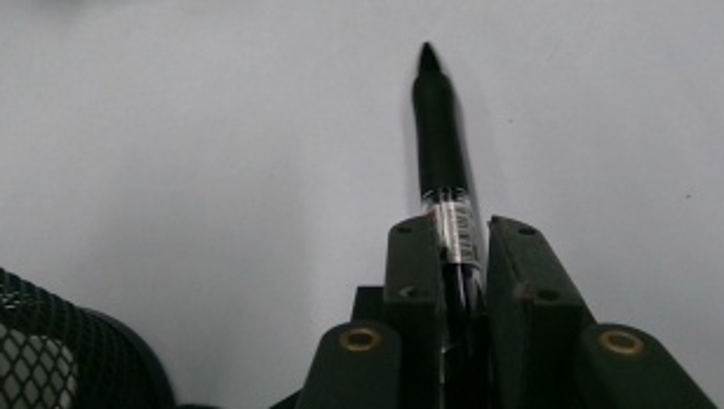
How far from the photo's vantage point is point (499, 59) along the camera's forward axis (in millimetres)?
151

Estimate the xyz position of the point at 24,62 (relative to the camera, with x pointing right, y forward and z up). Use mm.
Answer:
(-121, 199, 51)

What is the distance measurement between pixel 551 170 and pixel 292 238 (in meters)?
0.068

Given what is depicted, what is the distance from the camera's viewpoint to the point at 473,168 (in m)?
0.133

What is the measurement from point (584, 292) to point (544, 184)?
3.0cm

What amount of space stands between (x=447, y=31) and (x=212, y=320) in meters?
0.110

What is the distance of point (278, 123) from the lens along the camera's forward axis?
155mm

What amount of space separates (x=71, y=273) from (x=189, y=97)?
0.064m

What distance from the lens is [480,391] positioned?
82mm

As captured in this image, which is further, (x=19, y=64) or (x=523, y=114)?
(x=19, y=64)

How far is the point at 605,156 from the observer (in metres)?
0.126

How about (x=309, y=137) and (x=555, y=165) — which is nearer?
(x=555, y=165)

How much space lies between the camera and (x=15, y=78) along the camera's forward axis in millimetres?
194

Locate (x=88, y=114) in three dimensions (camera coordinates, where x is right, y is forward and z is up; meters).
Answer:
(-0.089, 0.176, 0.029)

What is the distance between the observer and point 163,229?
0.470 ft

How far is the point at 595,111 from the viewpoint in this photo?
0.439ft

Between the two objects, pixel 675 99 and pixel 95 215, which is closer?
pixel 675 99

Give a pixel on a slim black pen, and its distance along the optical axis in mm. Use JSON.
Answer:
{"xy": [438, 125], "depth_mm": 134}
